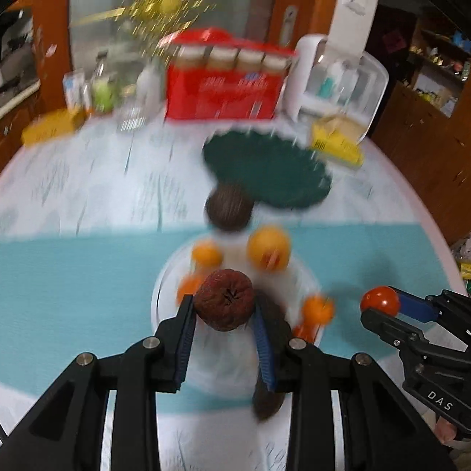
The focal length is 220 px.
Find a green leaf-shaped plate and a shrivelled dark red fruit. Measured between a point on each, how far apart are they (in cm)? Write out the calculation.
Green leaf-shaped plate: pixel (279, 174), depth ~ 38.5 cm
Shrivelled dark red fruit: pixel (224, 300), depth ~ 10.8 cm
Gap in the image plane ~ 19.0 cm
Depth gap = 38.5 - 10.8 = 27.7 cm
Total distance = sqrt(gap in the image plane**2 + depth gap**2) = sqrt(19.0**2 + 27.7**2) = 33.6 cm
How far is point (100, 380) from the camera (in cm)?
6.2
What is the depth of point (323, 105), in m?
0.440
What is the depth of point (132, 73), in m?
0.429
